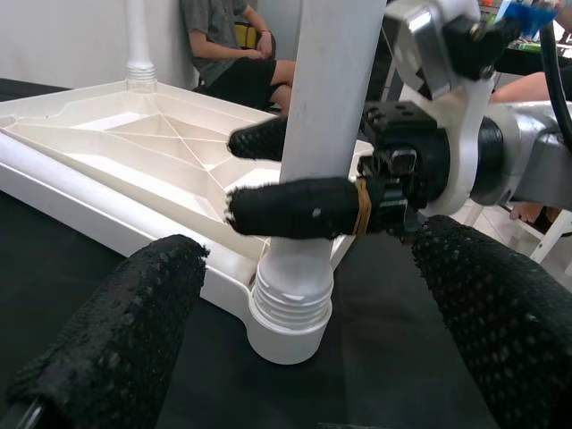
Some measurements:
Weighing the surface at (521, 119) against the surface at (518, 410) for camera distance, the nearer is the surface at (518, 410).
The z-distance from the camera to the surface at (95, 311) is 6 cm.
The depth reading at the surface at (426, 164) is 18 cm.
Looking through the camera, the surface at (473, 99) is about 16 cm away.
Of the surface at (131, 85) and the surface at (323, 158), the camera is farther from the surface at (131, 85).
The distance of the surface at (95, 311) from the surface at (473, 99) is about 17 cm.
